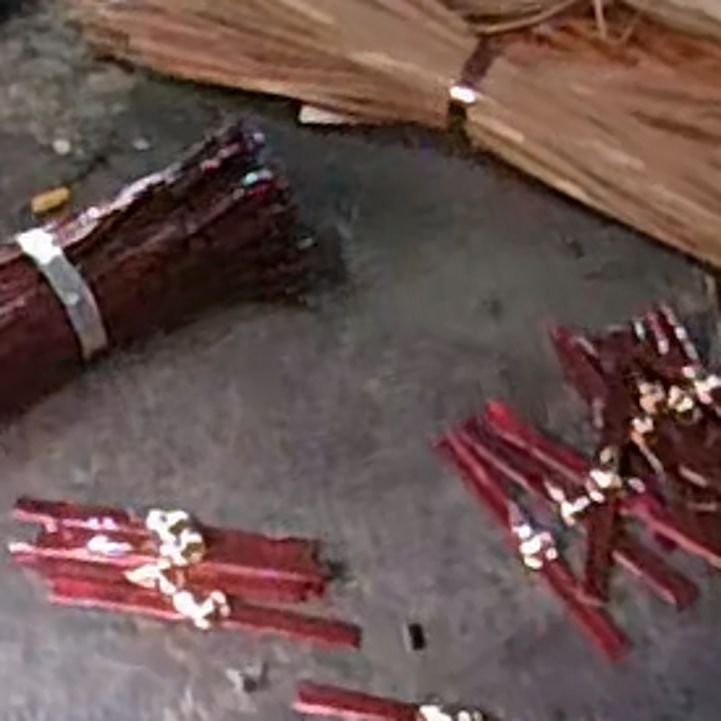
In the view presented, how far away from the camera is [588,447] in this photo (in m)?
0.76

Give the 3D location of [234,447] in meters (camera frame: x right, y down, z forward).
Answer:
(-0.062, 0.043, 0.763)

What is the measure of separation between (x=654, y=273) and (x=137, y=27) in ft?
1.19

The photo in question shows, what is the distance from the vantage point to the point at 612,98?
3.028ft

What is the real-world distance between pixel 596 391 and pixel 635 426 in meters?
0.03

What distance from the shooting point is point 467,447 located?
764 mm

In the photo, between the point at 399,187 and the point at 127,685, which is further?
the point at 399,187

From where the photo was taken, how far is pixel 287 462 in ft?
2.49

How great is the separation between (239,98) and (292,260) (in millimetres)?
178

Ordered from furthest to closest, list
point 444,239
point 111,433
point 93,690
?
point 444,239 → point 111,433 → point 93,690

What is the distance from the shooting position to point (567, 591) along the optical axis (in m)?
0.71

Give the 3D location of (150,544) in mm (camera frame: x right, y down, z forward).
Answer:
(-99, 87, 729)

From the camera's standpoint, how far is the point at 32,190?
2.974ft

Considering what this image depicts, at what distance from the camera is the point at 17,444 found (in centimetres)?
77.2

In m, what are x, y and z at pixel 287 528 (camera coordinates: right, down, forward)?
(-0.035, 0.080, 0.734)

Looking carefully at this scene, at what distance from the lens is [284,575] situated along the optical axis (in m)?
0.72

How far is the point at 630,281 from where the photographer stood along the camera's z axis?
0.85 m

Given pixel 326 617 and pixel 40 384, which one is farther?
pixel 40 384

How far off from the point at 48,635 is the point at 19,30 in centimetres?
44.3

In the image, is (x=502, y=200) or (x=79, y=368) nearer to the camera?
(x=79, y=368)

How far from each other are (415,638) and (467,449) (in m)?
0.11

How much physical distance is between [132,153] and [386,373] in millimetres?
243

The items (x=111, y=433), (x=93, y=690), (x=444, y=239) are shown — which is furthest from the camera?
(x=444, y=239)
